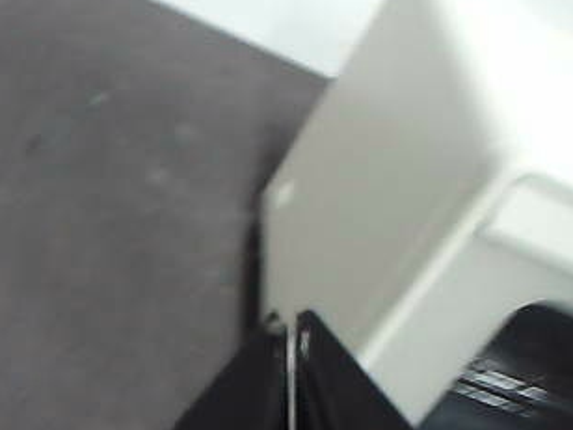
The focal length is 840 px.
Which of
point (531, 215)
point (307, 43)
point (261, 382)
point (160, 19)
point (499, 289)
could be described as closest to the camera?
point (261, 382)

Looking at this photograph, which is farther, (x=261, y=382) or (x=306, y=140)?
(x=306, y=140)

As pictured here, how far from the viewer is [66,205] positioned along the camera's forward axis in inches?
18.64

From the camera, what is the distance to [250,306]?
0.484 m

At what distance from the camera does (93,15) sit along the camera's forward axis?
662 millimetres

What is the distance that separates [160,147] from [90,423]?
0.231 m

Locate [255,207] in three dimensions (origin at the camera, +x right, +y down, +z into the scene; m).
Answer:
(-0.020, -0.005, 0.564)

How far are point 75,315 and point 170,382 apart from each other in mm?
56

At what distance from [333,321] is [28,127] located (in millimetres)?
258

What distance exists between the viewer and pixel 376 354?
31.7cm

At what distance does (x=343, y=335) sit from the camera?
1.097 ft

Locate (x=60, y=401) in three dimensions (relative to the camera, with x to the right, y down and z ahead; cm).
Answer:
(-9.7, 7.9, 37.4)

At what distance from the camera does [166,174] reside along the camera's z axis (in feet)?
1.782

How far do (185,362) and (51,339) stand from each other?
6.7cm

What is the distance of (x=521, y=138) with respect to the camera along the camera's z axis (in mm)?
282

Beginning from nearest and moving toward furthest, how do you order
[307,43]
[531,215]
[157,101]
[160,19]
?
[531,215]
[157,101]
[160,19]
[307,43]

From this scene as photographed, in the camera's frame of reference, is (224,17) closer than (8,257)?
No

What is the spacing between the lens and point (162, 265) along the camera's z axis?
1.554 ft

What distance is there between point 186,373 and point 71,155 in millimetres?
164

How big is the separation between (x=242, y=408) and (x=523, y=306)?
8.71 inches

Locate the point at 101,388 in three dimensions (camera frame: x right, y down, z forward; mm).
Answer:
(-83, 77, 390)

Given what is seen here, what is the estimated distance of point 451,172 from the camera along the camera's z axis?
0.297 metres

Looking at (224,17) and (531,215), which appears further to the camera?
(224,17)
